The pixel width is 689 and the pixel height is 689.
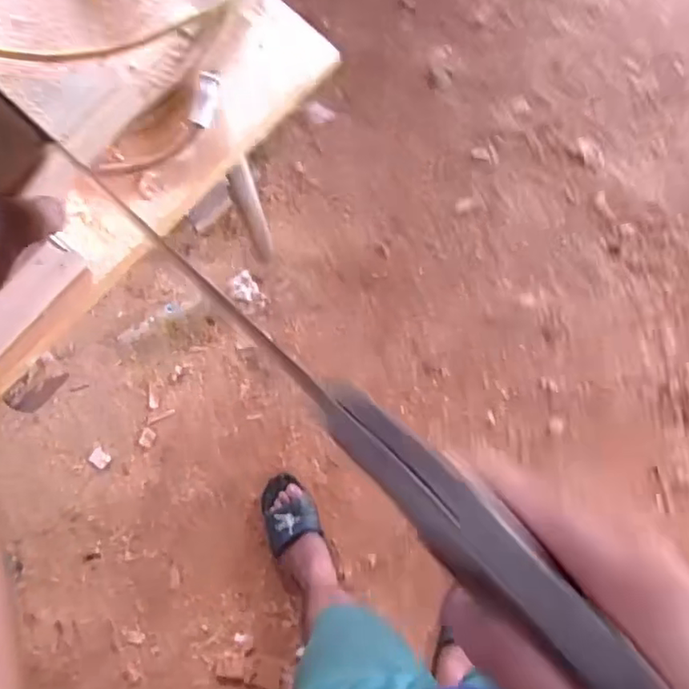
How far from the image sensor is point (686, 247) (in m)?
1.45

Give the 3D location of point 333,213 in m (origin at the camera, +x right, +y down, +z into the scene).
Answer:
(-0.035, -0.306, 1.459)

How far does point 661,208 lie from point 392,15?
0.77 meters

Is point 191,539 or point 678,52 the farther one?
point 678,52

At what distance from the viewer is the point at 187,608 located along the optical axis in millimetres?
1293

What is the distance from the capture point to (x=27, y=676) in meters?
1.22

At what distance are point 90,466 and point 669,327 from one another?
1332 mm

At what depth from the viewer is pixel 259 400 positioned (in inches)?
53.65

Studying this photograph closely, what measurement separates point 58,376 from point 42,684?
1047 millimetres

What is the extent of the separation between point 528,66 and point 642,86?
0.26 m

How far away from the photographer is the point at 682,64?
4.931ft

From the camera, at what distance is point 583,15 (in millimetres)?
1537

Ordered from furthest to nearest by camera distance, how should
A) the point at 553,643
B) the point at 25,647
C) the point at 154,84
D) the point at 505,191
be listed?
the point at 505,191 → the point at 25,647 → the point at 154,84 → the point at 553,643

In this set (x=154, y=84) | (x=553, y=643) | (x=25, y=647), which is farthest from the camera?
(x=25, y=647)

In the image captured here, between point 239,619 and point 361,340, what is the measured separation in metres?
0.68

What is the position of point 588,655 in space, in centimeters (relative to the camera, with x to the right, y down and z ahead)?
(7.9, 10.3, 20.4)

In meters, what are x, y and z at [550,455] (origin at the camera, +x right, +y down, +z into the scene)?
(0.436, 0.244, 1.359)

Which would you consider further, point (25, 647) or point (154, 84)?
point (25, 647)

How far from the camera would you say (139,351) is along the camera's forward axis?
137.3cm

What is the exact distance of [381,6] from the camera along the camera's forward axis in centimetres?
150.6

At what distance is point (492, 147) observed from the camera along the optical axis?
1.49 m

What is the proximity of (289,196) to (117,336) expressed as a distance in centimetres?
52.3
